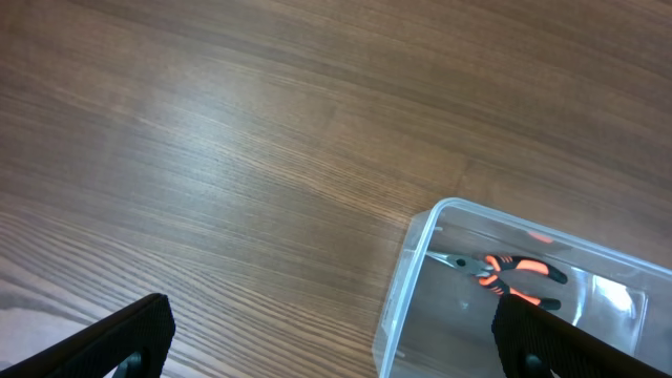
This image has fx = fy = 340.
fingers to the pliers how far
Give it in millimeters.
Around 332 mm
